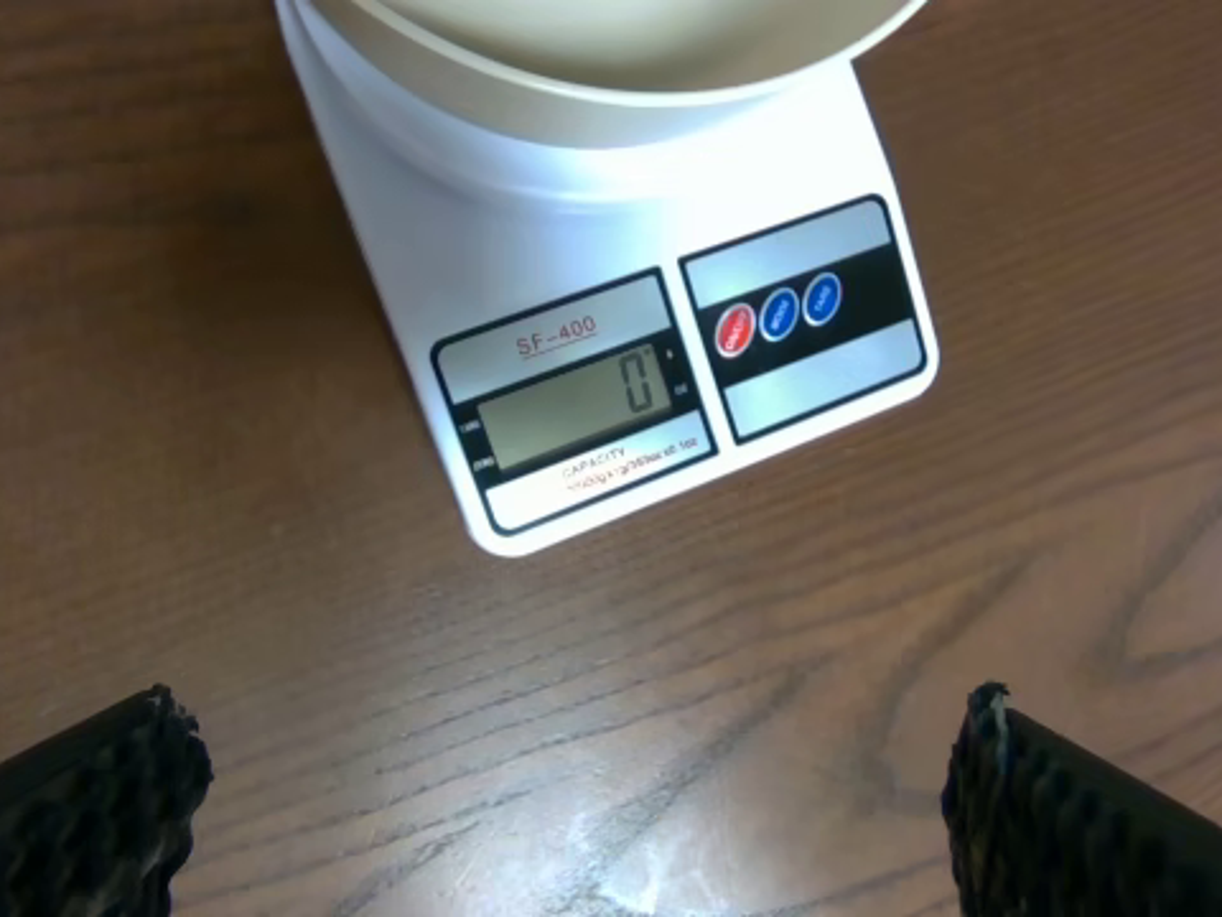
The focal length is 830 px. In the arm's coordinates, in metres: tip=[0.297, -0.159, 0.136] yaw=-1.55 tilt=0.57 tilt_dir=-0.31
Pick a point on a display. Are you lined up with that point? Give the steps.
Display: pixel (607, 396)
Spot straight below the gripper: (473, 616)
Error right in the image ≈ 0.033 m
Error up in the image ≈ 0.061 m
Image right, in the arm's axes = (cos(yaw), sin(yaw)) = (cos(-1.55), sin(-1.55)) = (0.021, -1.000)
Image up, in the arm's axes = (-sin(yaw), cos(yaw)) = (1.000, 0.021)
Move = error right × image right + error up × image up = 0.033 × (0.021, -1.000) + 0.061 × (1.000, 0.021) = (0.062, -0.032) m
Goal = tip + move = (0.297, -0.159) + (0.062, -0.032) = (0.359, -0.191) m
Length of the move = √(0.062² + (-0.032)²) = 0.070 m
Lined up (within 0.02 m)? 0.070 ≥ 0.02, so no
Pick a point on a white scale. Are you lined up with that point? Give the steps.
White scale: pixel (658, 296)
Spot straight below the gripper: (473, 616)
Error right in the image ≈ 0.047 m
Error up in the image ≈ 0.089 m
Image right, in the arm's axes = (cos(yaw), sin(yaw)) = (cos(-1.55), sin(-1.55)) = (0.021, -1.000)
Image up, in the arm's axes = (-sin(yaw), cos(yaw)) = (1.000, 0.021)
Move = error right × image right + error up × image up = 0.047 × (0.021, -1.000) + 0.089 × (1.000, 0.021) = (0.090, -0.045) m
Goal = tip + move = (0.297, -0.159) + (0.090, -0.045) = (0.387, -0.204) m
Length of the move = √(0.090² + (-0.045)²) = 0.101 m
Lined up (within 0.02 m)? 0.101 ≥ 0.02, so no
